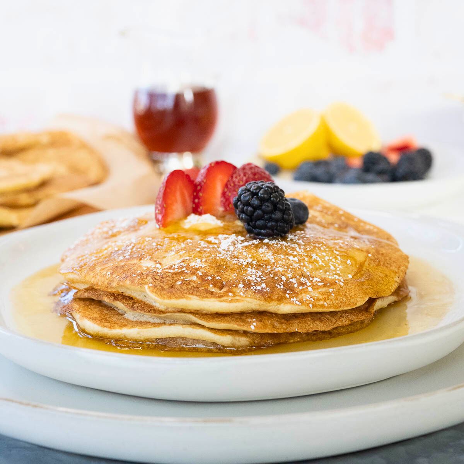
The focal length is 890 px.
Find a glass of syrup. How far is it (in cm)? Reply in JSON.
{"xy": [175, 120], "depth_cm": 63.8}
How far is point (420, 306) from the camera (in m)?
0.361
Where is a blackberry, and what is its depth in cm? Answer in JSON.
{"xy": [264, 209], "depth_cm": 36.2}
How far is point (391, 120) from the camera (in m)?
0.784
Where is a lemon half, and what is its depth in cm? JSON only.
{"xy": [295, 139], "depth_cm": 62.8}
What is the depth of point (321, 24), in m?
0.749
